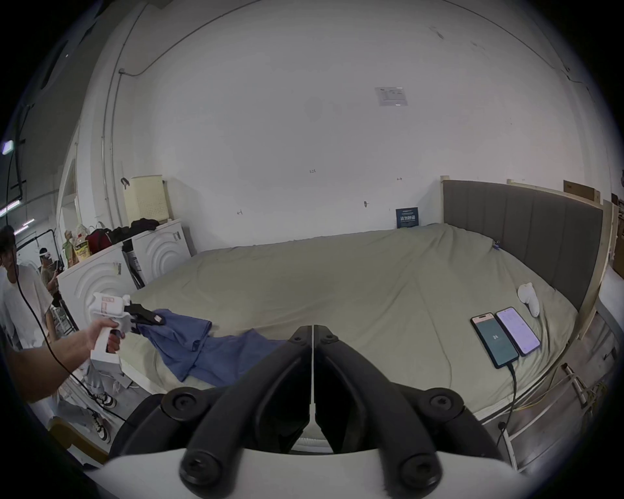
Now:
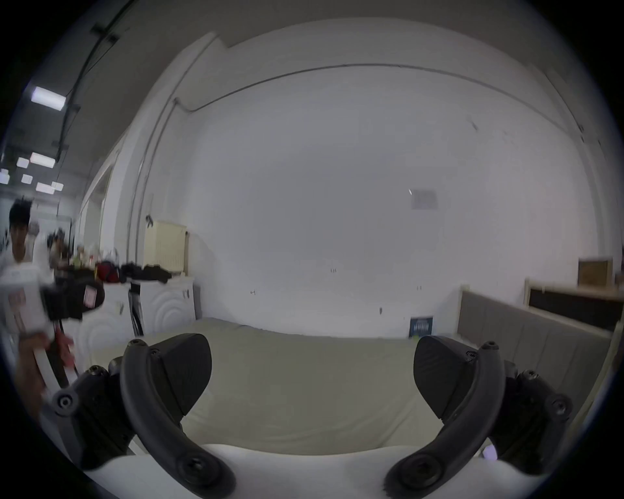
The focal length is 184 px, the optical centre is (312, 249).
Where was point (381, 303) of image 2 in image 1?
[364, 198]
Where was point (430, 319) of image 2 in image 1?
[415, 210]
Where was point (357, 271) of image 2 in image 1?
[336, 168]
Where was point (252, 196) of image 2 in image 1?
[220, 123]
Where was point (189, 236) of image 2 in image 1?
[167, 184]
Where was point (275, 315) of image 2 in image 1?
[265, 228]
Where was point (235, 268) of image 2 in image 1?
[217, 195]
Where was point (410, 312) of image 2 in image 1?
[394, 205]
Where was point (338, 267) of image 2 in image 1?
[316, 168]
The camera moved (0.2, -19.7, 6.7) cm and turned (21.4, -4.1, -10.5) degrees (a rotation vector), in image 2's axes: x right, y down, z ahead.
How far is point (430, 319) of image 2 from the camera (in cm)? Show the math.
Same point in image 1: (415, 210)
Lens distortion: too large to triangulate
Depth by eye ≈ 109.3 cm
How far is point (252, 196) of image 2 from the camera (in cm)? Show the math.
Same point in image 1: (220, 123)
Lens distortion: too large to triangulate
Depth by eye ≈ 148.4 cm
